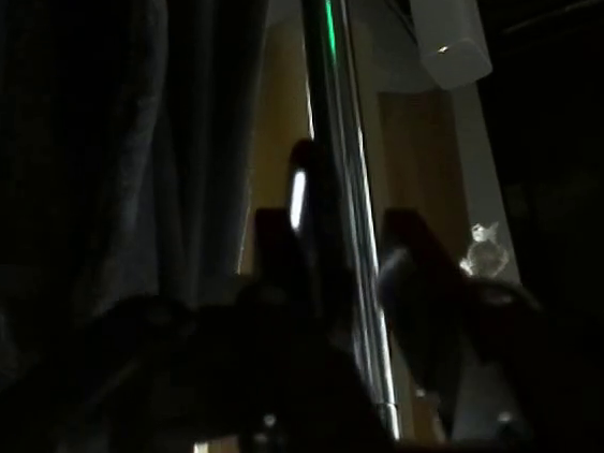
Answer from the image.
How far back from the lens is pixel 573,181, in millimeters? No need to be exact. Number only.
1405
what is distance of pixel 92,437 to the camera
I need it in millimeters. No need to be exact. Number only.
97
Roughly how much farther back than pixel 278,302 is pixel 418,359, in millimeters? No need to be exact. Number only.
22
